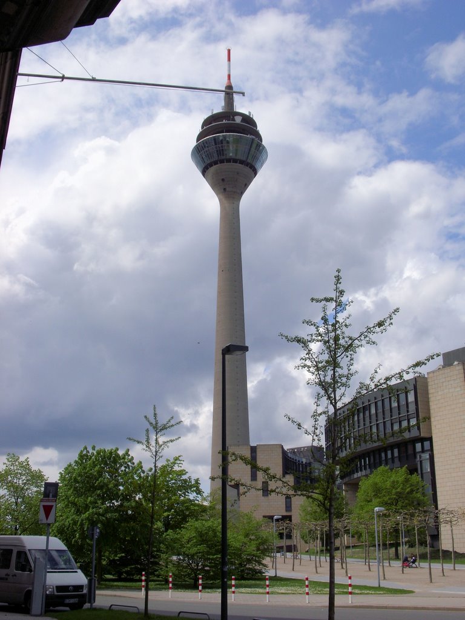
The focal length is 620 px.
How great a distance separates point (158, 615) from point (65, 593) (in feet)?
10.5

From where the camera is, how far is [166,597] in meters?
27.3

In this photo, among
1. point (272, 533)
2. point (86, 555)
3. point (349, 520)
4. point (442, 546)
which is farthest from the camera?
point (442, 546)

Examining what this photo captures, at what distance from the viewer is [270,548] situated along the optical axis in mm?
37594

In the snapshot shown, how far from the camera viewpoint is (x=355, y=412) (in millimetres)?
14688

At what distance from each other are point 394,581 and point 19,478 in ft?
91.3

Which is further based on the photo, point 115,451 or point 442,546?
point 442,546

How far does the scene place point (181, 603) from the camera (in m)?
24.6

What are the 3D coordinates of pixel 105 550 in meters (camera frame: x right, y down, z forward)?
(-6.84, 12.91, 33.44)

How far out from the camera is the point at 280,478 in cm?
1484

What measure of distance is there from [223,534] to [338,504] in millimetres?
3320

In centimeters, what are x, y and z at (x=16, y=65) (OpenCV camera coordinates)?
(-351, -398, 1012)

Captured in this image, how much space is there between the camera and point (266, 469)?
1505cm

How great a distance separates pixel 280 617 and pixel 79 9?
17.9 m

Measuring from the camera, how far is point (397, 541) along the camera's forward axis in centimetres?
6794

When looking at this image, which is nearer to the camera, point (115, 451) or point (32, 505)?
point (115, 451)

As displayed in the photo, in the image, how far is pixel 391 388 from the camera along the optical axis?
47.5ft

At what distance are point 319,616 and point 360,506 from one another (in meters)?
50.6

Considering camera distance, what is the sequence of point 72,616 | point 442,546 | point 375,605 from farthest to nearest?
point 442,546, point 375,605, point 72,616

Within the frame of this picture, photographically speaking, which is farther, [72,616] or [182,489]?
[182,489]

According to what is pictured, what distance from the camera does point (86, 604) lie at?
22.9 metres

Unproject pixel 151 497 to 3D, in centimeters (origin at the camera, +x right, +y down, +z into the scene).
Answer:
(-290, 668, 2223)

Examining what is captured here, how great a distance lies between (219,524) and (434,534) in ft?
158
